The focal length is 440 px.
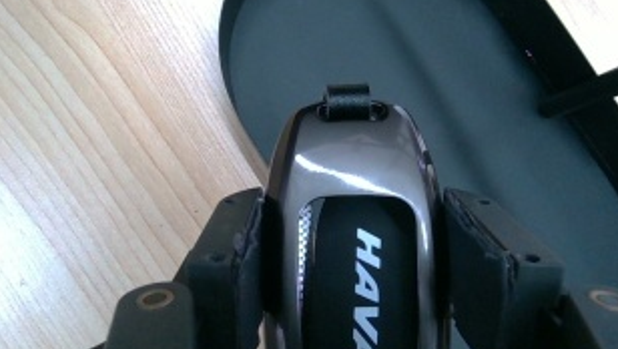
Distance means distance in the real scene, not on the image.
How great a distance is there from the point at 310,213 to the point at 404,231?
18mm

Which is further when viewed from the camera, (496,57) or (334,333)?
(496,57)

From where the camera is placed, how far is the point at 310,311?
0.261 ft

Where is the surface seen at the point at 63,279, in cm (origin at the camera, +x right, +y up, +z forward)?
(-12.0, -5.1, 21.1)

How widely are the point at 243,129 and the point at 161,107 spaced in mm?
42

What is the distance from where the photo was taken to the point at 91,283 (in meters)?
0.212

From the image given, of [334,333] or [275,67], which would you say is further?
[275,67]

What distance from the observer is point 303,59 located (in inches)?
9.06

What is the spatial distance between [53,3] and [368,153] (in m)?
0.214

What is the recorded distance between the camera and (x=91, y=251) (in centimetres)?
21.3

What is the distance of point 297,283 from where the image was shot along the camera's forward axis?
0.264ft

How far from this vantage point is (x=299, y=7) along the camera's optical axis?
0.233 m

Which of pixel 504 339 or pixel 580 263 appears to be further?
pixel 580 263

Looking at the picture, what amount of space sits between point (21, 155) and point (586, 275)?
0.298m

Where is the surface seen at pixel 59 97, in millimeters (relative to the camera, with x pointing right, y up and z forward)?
(-124, 38, 220)

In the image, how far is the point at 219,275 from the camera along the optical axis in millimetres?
68

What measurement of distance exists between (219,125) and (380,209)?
15.7cm

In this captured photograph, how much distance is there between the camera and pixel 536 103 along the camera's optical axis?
0.236m

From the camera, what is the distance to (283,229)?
84 millimetres

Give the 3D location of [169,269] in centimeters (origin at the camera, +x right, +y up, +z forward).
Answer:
(-6.9, -4.7, 21.5)

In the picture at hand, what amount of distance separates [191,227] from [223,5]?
4.32 inches
